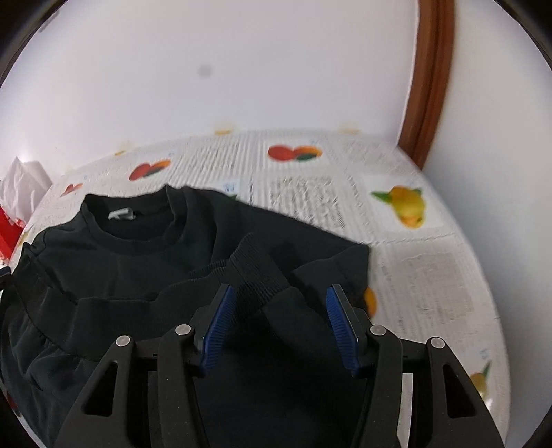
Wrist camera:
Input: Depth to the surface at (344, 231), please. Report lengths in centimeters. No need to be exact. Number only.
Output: 21
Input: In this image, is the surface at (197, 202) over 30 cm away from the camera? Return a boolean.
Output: false
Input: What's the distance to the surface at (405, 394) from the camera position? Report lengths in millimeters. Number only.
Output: 104
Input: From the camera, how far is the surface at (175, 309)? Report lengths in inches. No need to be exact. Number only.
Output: 5
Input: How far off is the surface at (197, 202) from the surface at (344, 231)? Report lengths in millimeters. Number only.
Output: 149
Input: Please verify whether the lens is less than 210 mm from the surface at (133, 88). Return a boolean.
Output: false
